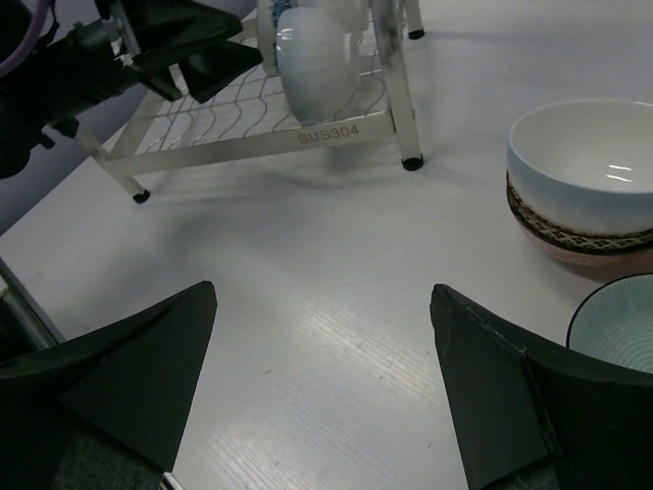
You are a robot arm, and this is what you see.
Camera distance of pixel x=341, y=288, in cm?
approximately 37.8 cm
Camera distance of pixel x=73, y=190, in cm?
approximately 64.2 cm
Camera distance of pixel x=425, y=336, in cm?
approximately 32.7 cm
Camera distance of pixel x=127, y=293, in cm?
approximately 46.7 cm
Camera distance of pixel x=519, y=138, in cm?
approximately 28.5 cm
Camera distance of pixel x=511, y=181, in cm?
approximately 28.5 cm
